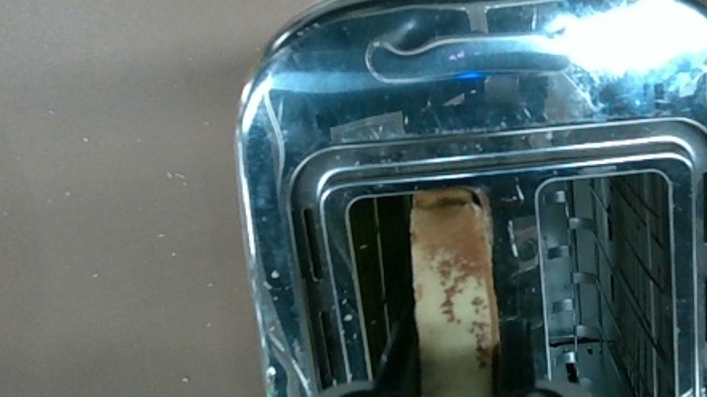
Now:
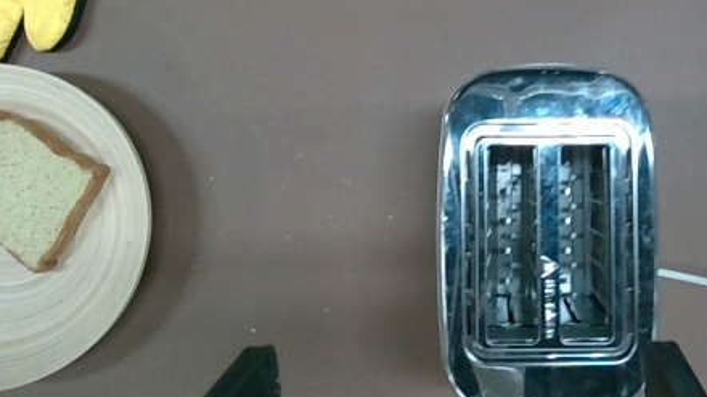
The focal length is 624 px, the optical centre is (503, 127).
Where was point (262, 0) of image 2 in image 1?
out of view
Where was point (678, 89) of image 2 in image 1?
out of view
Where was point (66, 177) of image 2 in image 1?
out of view
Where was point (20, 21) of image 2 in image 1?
out of view
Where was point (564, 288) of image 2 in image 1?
out of view
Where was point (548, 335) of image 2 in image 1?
out of view
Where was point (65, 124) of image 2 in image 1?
out of view
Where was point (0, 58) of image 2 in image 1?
out of view
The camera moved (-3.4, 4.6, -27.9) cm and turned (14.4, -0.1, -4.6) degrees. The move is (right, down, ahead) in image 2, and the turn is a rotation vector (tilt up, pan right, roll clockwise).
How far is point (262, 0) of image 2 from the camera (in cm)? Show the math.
Same point in image 1: out of view, so can't triangulate
Depth ≈ 62.7 cm
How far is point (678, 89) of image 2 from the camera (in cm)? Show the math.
Same point in image 1: out of view, so can't triangulate
Depth ≈ 62.6 cm
